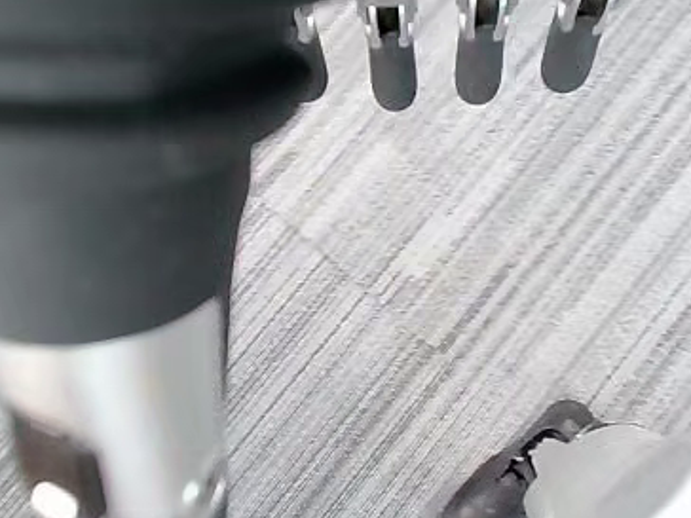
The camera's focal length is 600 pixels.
(1) Which is the closer of the two, point <300, 310> or point <44, 365>?
Solution: Looks like point <44, 365>.
(2) How much distance lies between point <371, 188> and point <373, 515>, point to point in inches?
Solution: About 12.1 inches, straight-line.
(3) How far is point <317, 114> located from point <300, 310> in inches?
Solution: ~7.8 inches
(4) Tell me the distance from the camera to point <380, 391>. In inches, please.
Solution: Around 22.1 inches.
(5) How far are point <380, 391> and point <44, 365> from each other in inches?
Solution: Best guess: 20.0 inches.
(6) Say whether point <317, 114> is located less than 14 inches from the camera that shot this. (yes/no)
Solution: no
(7) If I'm looking through this camera, how far away is point <373, 515> in inches?
Solution: I'd say 21.6 inches.
